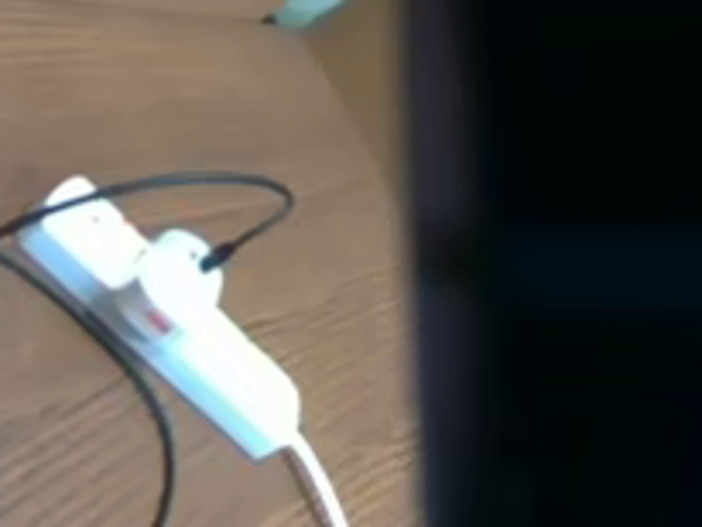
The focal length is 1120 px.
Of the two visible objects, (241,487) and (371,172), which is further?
(371,172)

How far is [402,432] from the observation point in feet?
2.967

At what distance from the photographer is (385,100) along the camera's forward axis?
3.685 feet

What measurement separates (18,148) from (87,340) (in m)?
0.126

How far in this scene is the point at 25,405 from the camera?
23.73 inches

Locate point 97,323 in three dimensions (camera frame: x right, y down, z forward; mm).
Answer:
(-143, 37, 680)

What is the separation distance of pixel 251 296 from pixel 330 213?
0.605ft

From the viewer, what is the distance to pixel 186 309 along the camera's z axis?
2.167ft

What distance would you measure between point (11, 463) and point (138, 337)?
12.7 cm

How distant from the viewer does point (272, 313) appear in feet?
2.749

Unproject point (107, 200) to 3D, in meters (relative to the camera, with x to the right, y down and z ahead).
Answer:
(-0.149, -0.038, 0.747)

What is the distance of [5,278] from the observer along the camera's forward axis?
641mm

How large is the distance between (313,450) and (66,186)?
0.242 meters

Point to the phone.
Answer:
(676, 378)

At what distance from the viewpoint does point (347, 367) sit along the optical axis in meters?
0.885

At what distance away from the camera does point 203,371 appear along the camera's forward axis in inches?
27.58
